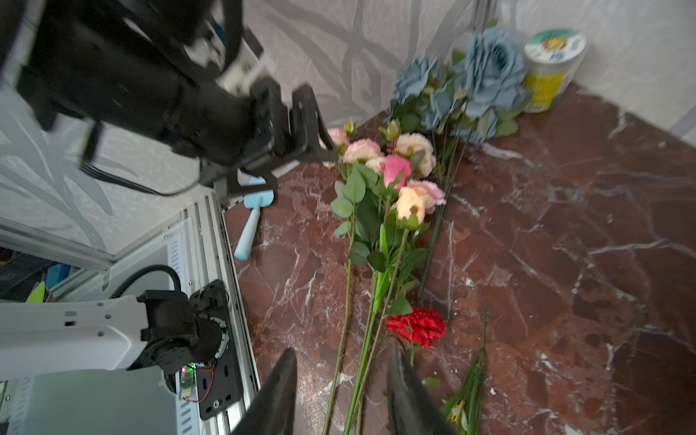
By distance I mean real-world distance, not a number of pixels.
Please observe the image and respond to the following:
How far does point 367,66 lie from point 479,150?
0.960 feet

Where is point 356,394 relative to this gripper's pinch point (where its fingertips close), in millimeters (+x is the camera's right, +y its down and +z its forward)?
(21, 168, 232)

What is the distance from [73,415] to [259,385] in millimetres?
379

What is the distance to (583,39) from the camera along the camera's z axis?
367mm

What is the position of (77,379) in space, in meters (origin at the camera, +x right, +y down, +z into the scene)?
(-0.513, 0.292, 0.476)

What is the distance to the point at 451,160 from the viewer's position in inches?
16.48

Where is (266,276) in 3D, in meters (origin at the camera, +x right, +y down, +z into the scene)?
(-0.136, 0.099, 0.453)

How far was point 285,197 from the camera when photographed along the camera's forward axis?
0.521 m

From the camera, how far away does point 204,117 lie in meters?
0.174

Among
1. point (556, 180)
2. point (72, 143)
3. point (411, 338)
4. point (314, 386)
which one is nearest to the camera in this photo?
point (411, 338)

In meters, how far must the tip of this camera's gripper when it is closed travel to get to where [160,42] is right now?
0.187

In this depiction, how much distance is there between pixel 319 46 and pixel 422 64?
0.650 feet

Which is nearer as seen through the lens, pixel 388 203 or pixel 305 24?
pixel 388 203

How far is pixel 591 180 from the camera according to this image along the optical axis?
1.189ft

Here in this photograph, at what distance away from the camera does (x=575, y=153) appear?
38.6 cm

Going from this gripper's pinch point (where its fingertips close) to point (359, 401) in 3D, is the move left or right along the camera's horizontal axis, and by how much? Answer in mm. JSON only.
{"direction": "right", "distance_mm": 26}

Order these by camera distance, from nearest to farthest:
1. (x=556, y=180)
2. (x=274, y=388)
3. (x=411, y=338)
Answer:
(x=274, y=388)
(x=411, y=338)
(x=556, y=180)

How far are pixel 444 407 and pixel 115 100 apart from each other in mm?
399

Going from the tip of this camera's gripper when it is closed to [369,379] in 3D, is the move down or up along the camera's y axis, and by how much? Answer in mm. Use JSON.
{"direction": "down", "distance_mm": 155}

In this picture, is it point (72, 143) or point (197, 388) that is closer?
point (197, 388)

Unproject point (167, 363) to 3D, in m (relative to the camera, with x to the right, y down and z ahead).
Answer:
(-0.224, 0.175, 0.318)

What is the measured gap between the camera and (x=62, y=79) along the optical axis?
0.400 feet

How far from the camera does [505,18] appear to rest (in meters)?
0.519

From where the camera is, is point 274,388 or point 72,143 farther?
point 72,143

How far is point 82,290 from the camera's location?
1.889ft

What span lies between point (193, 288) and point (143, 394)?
17.5cm

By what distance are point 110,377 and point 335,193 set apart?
1.743 ft
